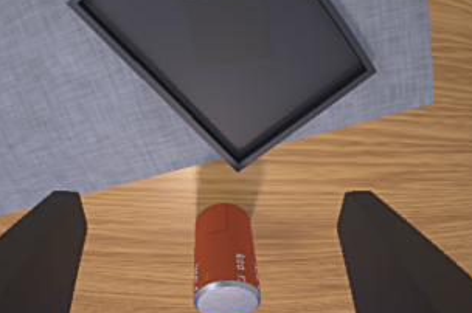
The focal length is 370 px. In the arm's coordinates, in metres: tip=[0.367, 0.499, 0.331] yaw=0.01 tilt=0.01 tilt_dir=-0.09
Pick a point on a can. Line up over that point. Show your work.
Can: pixel (225, 264)
Where the gripper would land: (208, 18)
Offset right in the picture ≈ 0.016 m
Offset up in the picture ≈ -0.206 m
Picture right, in the arm's axes = (cos(yaw), sin(yaw)) = (cos(0.01), sin(0.01)) = (1.000, 0.010)
Picture up, in the arm's axes = (-sin(yaw), cos(yaw)) = (-0.010, 1.000)
Move = offset right * picture right + offset up * picture up = 0.016 * (1.000, 0.010) + (-0.206) * (-0.010, 1.000) = (0.018, -0.206) m
New position = tip + move = (0.367, 0.499) + (0.018, -0.206) = (0.385, 0.293) m
Distance to move = sqrt(0.018^2 + (-0.206)^2) = 0.207 m
Lined up before moving (within 0.02 m)? 0.207 >= 0.02, so no
